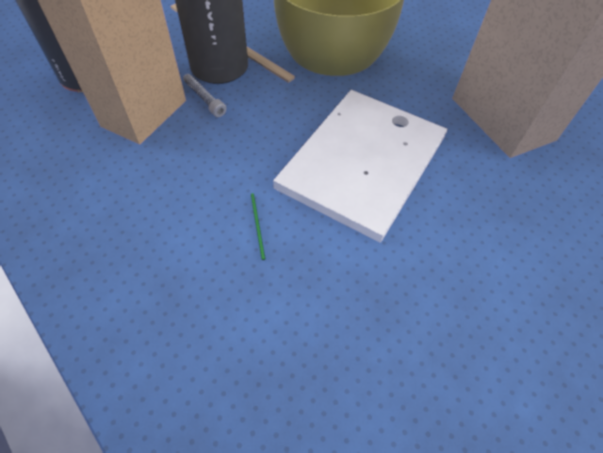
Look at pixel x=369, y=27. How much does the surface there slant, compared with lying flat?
88 degrees
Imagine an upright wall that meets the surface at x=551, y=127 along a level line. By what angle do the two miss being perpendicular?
90 degrees
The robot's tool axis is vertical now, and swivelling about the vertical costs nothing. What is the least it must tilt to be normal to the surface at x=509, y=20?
90 degrees
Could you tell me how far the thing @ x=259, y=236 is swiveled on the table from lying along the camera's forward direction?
13 degrees
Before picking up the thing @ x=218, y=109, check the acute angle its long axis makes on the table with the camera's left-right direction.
51 degrees
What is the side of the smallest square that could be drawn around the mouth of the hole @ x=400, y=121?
0.017 m
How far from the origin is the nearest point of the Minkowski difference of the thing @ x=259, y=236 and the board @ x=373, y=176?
0.019 m
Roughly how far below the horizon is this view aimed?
56 degrees
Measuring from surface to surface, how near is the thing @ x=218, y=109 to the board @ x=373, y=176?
0.096 m
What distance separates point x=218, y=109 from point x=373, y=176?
0.173 m
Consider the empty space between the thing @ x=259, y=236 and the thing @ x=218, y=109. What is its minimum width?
0.107 m
